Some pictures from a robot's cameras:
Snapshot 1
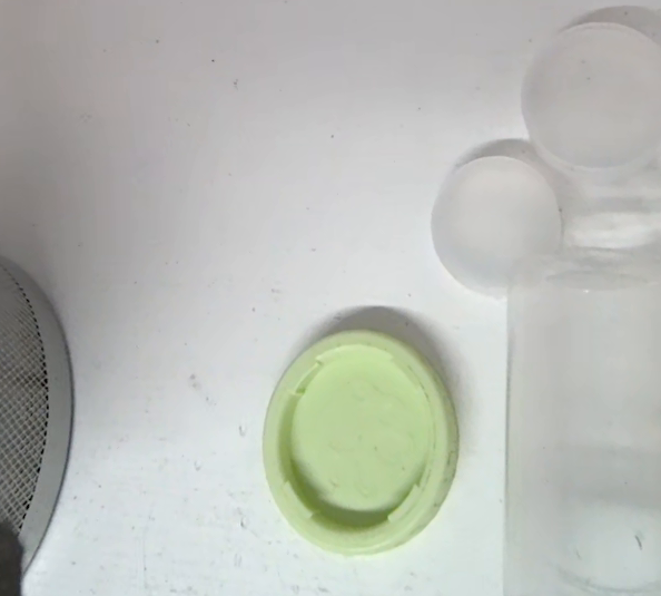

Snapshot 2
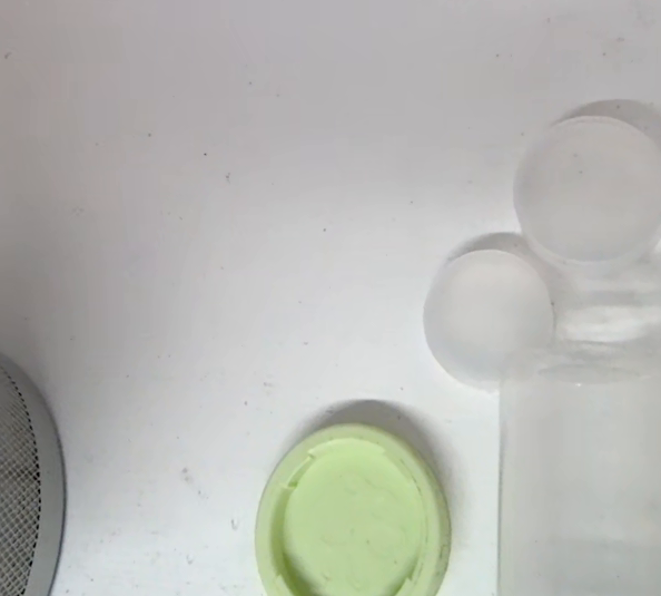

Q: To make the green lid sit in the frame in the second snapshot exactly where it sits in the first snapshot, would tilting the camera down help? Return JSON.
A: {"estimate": "yes"}
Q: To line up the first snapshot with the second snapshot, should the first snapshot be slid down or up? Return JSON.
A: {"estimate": "down"}
